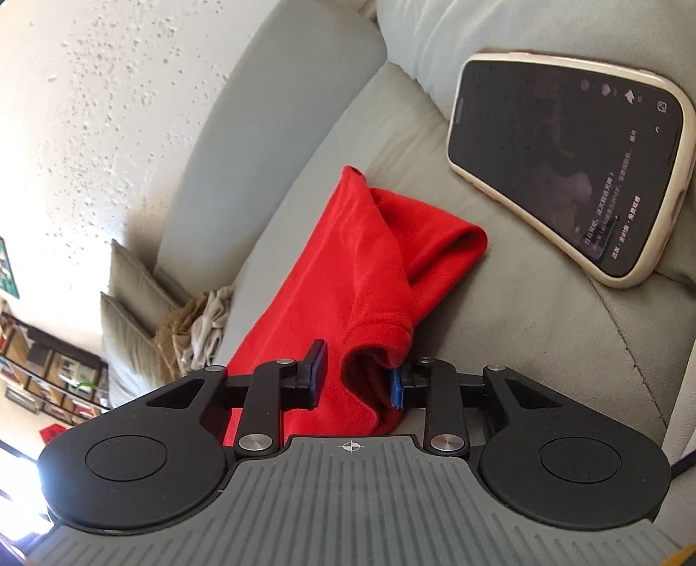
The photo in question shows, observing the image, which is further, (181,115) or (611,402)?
(181,115)

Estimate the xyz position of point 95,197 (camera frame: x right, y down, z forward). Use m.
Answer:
(-0.844, -0.258, 0.778)

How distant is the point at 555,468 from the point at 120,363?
4.027 ft

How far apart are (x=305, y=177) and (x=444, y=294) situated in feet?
1.47

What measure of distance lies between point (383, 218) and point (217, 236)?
0.68 meters

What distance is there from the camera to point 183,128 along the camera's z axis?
68.8cm

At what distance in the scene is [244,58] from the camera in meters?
0.50

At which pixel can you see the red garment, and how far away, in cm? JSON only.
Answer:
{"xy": [370, 270], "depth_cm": 13.1}

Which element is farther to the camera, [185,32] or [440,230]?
[185,32]

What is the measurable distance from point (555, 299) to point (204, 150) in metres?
0.73

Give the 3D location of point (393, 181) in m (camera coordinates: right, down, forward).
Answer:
(0.032, -0.079, 0.263)

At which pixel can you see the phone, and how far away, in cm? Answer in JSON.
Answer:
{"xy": [566, 166], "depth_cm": 10.7}

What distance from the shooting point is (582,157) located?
0.10 meters

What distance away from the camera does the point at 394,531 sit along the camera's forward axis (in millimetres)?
37

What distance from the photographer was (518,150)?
0.14m

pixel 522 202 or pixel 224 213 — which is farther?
pixel 224 213

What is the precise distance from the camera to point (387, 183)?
0.27 meters

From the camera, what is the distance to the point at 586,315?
9.5 centimetres

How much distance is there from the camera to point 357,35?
44.0cm
